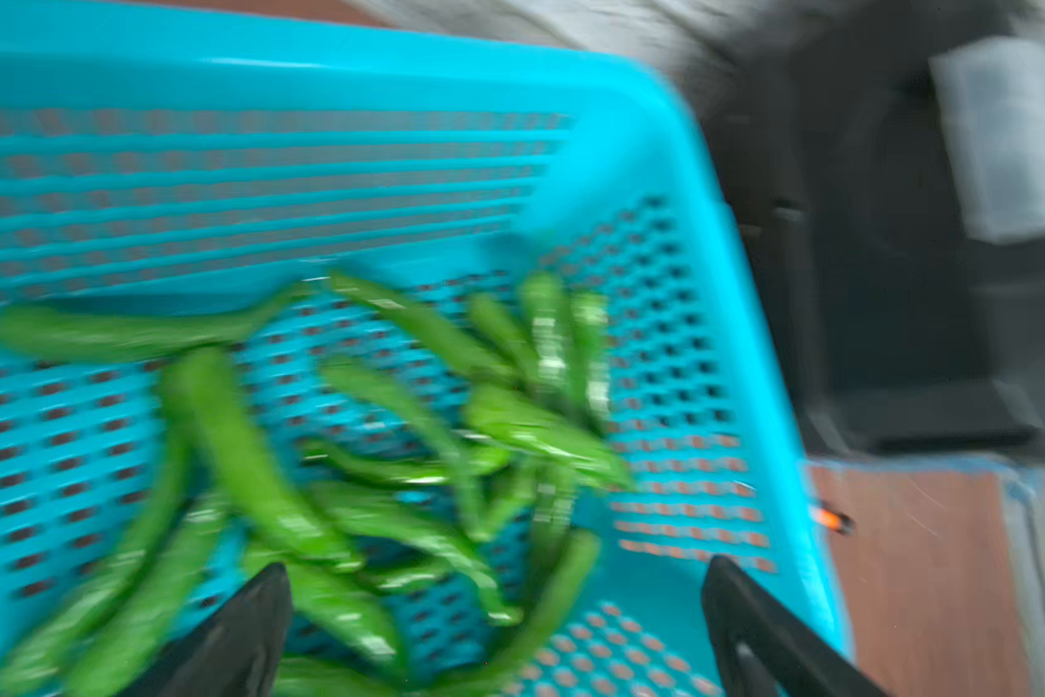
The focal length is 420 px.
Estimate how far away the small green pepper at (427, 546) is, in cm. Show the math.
Actual size: about 8.9 cm
Endpoints: (324, 481), (500, 593)
Size in pixels = sqrt((500 - 324)^2 + (593 - 481)^2) = 209 px
Distance = focal length * actual size / size in pixels = 420 * 8.9 / 209 = 17.9 cm
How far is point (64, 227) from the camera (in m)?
0.128
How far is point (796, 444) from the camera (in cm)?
18.1
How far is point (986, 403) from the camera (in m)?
0.144
